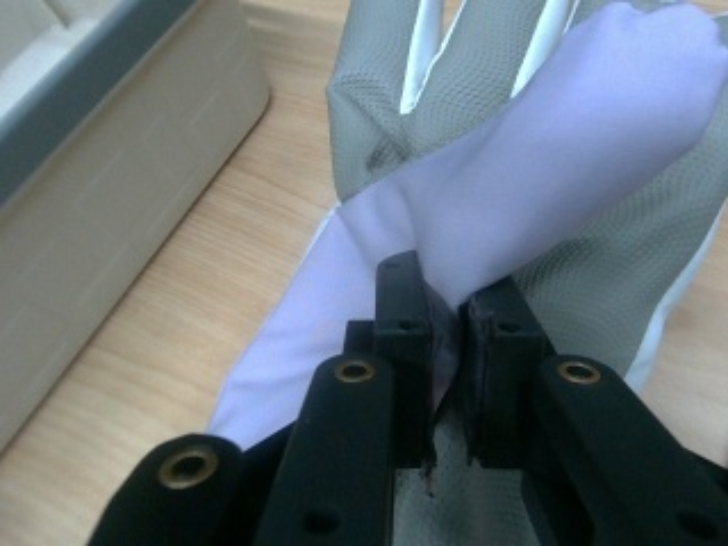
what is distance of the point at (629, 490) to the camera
0.049 m
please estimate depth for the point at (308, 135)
0.241 m
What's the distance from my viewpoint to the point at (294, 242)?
0.215 m
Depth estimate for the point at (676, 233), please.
0.110 m
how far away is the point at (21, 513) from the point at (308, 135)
0.191 m
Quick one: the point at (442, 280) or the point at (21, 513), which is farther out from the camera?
The point at (21, 513)
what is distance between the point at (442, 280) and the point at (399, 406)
0.028 m
